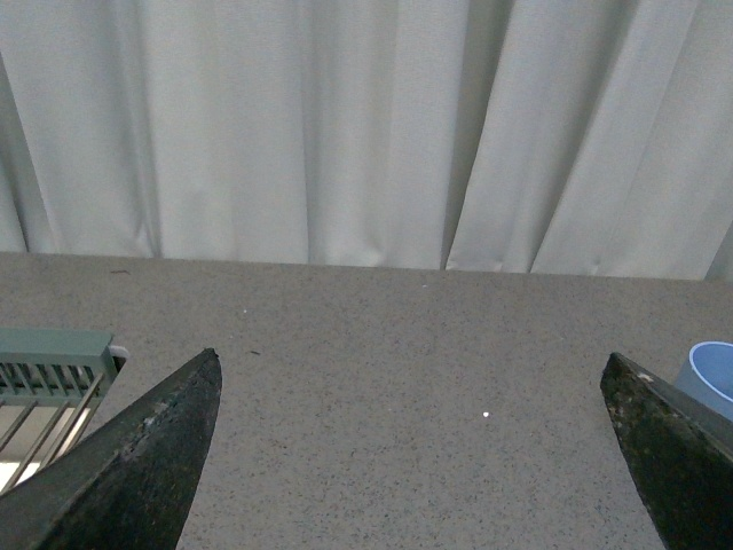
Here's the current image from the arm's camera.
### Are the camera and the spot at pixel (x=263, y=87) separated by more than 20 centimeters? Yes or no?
yes

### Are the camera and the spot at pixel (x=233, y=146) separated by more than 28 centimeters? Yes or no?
yes

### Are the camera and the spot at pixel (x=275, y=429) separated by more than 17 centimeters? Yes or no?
yes

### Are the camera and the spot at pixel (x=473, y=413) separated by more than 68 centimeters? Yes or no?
no

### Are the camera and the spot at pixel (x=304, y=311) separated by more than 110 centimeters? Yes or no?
no

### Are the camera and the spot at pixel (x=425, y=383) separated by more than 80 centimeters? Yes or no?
no

